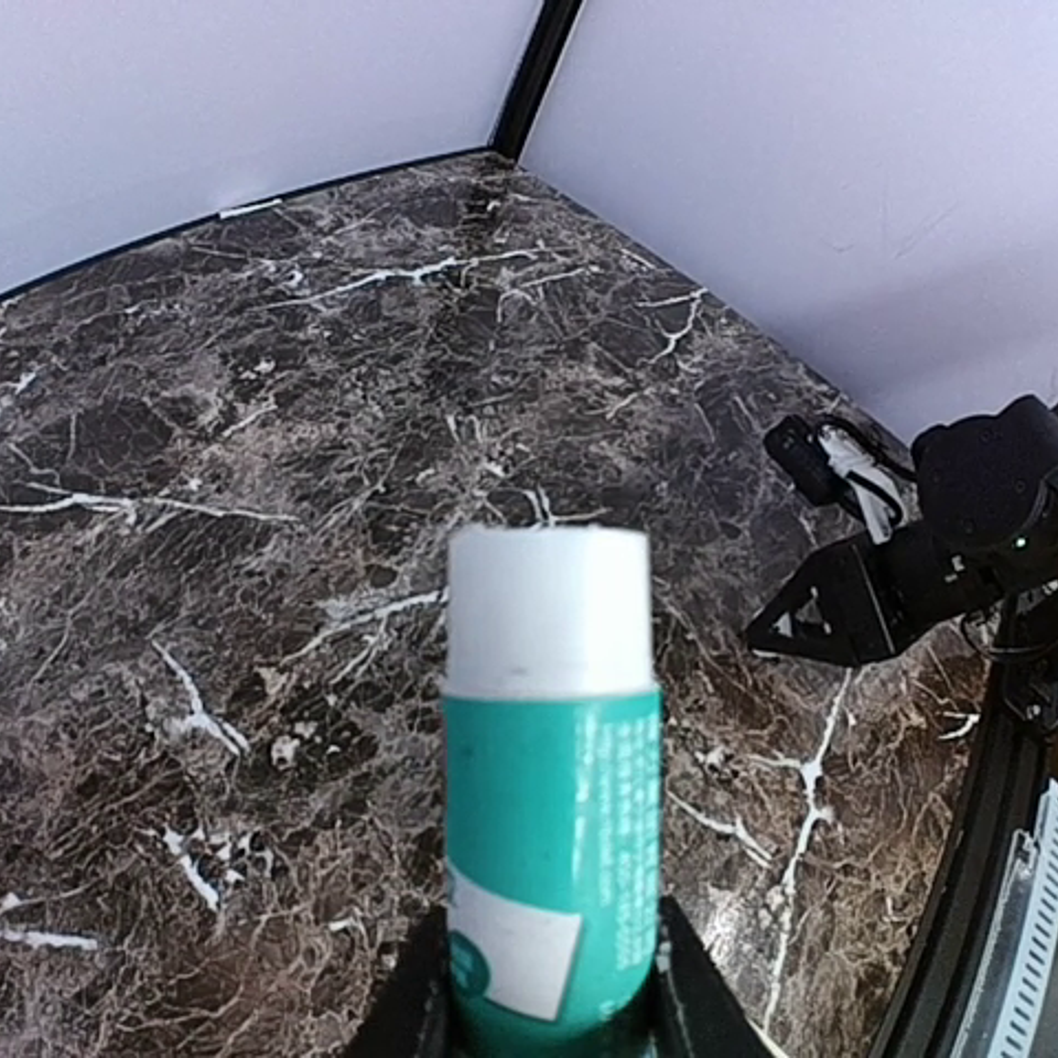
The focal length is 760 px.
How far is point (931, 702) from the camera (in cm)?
47.8
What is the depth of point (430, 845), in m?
0.316
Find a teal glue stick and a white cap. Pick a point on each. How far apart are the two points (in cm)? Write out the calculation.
Teal glue stick: pixel (549, 682), depth ≈ 7.2 cm
White cap: pixel (549, 605), depth ≈ 7.3 cm
Difference in the image plane ≈ 0.7 cm
Depth difference = 7.3 − 7.2 = 0.1 cm
Distance = √(difference in the image plane² + depth difference²) = √(0.7² + 0.1²) = 0.7 cm
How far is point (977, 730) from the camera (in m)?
0.476
